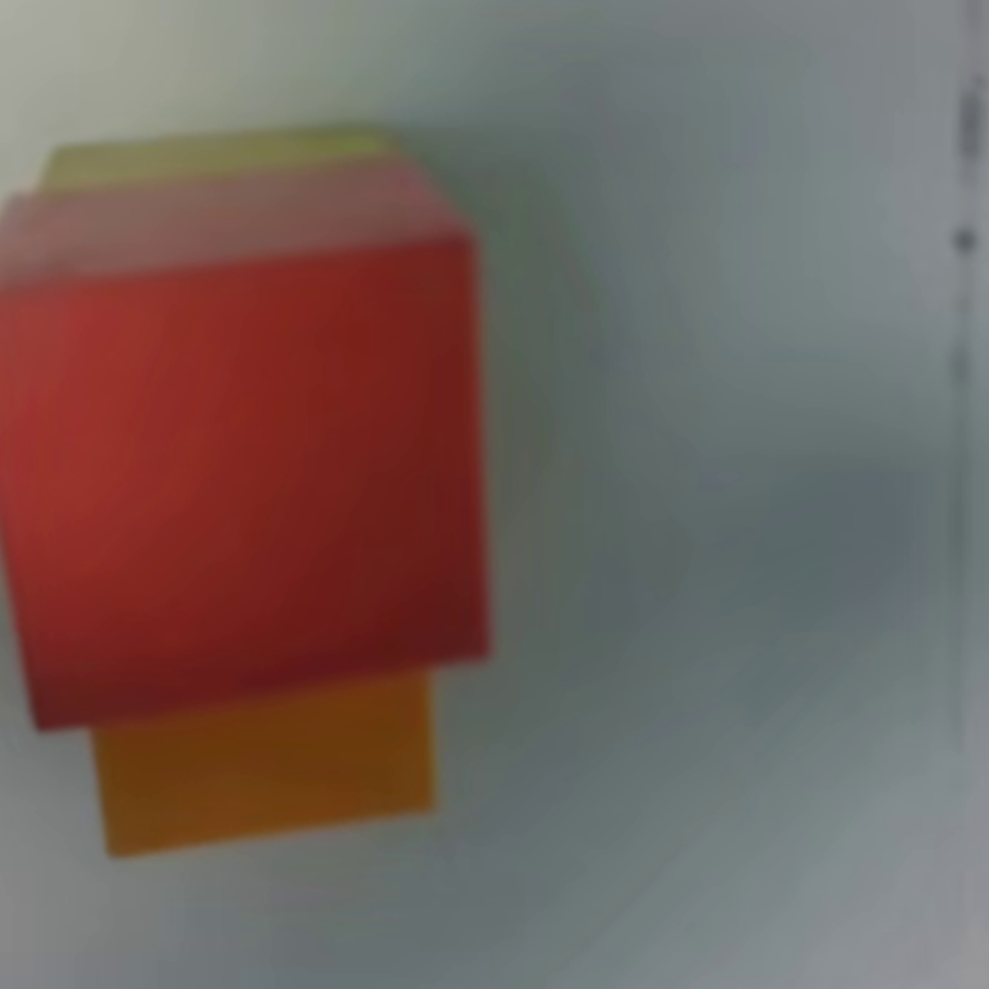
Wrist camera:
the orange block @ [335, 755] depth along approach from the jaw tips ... 46 millimeters
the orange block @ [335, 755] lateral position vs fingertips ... Left: 11 millimeters
